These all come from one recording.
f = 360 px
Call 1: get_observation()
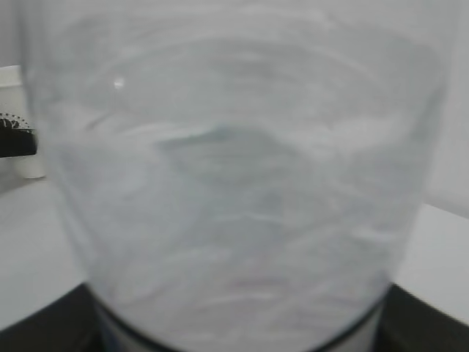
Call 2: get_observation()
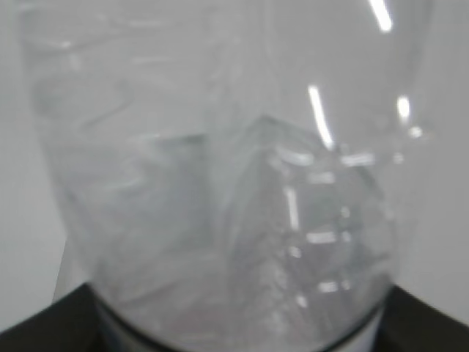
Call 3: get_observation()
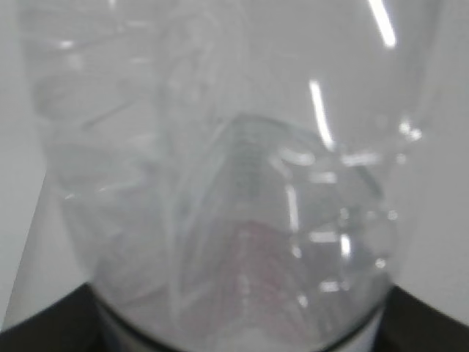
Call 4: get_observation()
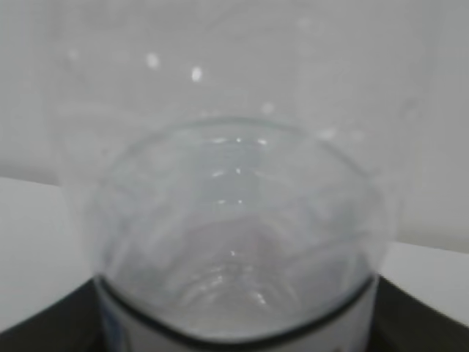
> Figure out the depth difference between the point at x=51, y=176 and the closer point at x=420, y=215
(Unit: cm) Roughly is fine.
5 cm.
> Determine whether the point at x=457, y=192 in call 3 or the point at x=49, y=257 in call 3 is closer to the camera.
The point at x=457, y=192 in call 3.
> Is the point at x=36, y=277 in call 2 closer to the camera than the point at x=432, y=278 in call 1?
Nope.
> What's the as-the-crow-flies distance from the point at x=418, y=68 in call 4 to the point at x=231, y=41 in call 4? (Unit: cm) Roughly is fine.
11 cm.
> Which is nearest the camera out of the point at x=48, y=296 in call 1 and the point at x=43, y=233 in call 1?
The point at x=48, y=296 in call 1.
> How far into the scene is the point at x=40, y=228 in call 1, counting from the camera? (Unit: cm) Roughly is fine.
38 cm.
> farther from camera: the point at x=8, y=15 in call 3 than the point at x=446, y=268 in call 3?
Yep.
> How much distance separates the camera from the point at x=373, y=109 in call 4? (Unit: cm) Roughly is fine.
23 cm.
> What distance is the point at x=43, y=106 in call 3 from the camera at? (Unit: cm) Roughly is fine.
42 cm.
